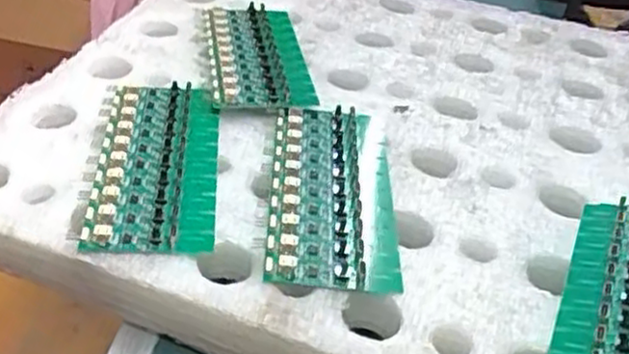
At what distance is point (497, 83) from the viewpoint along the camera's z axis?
486 mm

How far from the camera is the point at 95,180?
0.356m

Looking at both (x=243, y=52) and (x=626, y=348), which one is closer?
(x=626, y=348)

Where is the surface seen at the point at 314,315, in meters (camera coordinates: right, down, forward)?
(0.000, 0.059, 0.315)

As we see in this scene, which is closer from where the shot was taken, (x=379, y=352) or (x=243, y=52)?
(x=379, y=352)

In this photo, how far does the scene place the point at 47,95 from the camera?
0.423 meters

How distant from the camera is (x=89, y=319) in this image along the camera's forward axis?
1.266 meters

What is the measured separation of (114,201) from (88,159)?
0.040 metres

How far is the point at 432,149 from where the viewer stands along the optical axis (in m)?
0.417

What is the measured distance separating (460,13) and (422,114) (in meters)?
0.154

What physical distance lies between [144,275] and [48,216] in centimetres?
6.4

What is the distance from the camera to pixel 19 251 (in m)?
0.337

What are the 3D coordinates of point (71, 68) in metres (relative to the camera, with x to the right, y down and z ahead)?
(-0.155, -0.069, 0.449)

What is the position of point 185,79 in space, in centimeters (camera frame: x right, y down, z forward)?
(-8.0, -6.0, 44.2)

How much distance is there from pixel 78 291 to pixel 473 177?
0.214 m

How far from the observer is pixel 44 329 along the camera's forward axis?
1.300m

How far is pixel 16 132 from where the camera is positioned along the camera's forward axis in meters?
0.393

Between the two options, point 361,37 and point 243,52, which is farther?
point 361,37

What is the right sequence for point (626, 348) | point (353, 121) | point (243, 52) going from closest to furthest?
1. point (626, 348)
2. point (353, 121)
3. point (243, 52)

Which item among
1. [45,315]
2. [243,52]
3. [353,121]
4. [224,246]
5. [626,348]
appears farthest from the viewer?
[45,315]

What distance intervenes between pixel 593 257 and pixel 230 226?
17.1 centimetres

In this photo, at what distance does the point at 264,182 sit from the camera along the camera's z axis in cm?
37.4

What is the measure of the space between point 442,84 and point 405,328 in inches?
8.09
